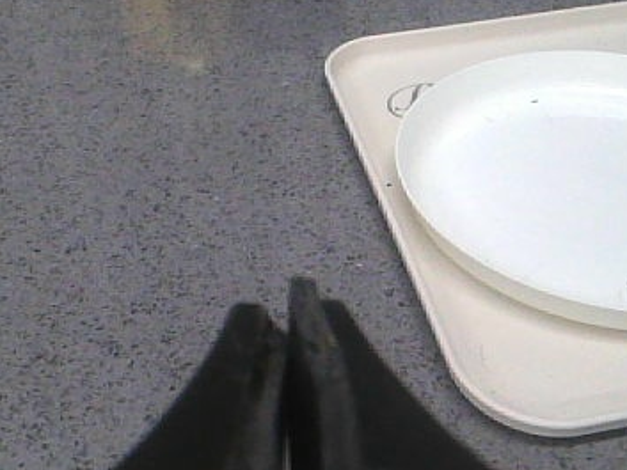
Question: Tell which is farther away: the surface at x=439, y=119 or the surface at x=146, y=23.
Answer: the surface at x=146, y=23

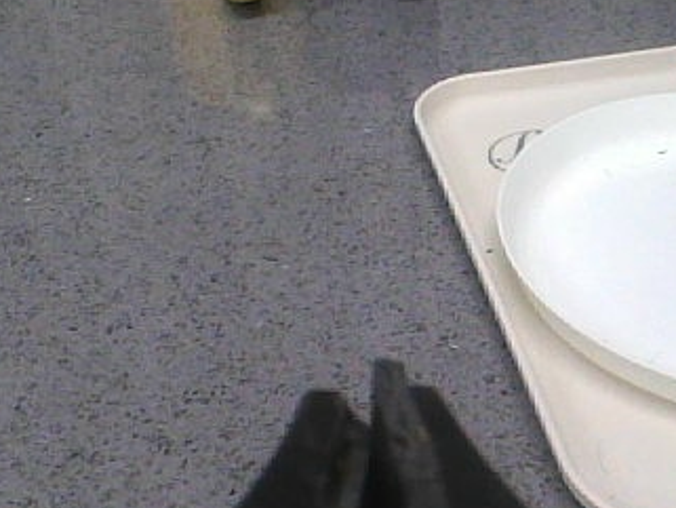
Question: Tell which is farther away: the surface at x=304, y=36 or the surface at x=230, y=388.
Answer: the surface at x=304, y=36

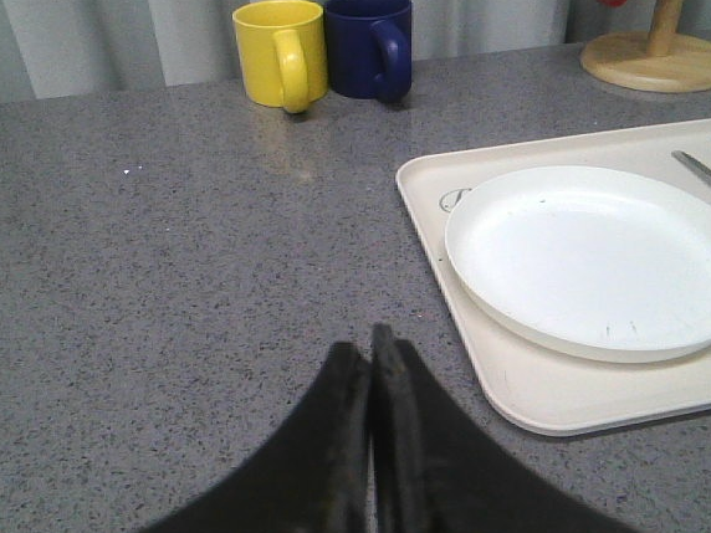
Question: Tell which is farther away: the surface at x=315, y=365 or the surface at x=558, y=214.
Answer: the surface at x=558, y=214

